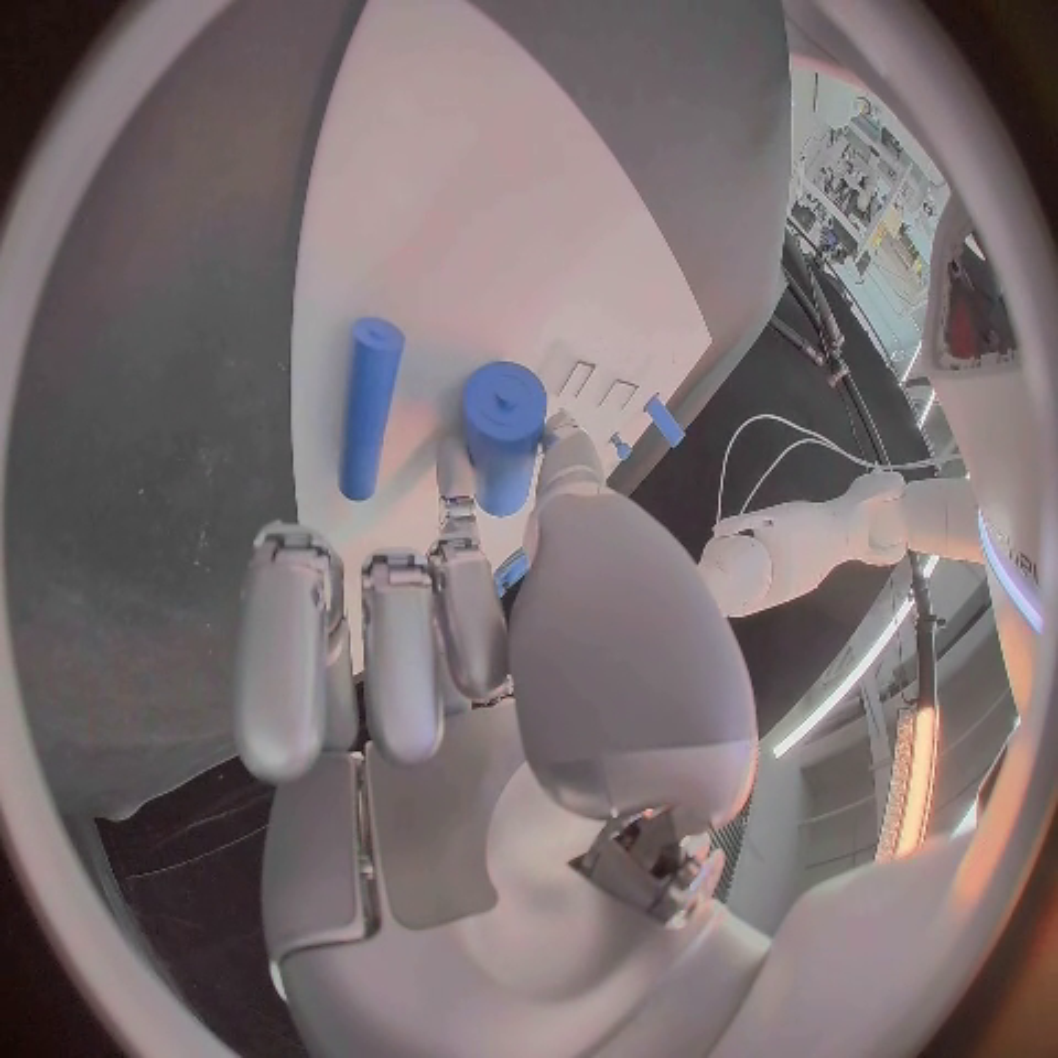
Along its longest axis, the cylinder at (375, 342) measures 5 cm.
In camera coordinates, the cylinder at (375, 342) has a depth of 6 cm.
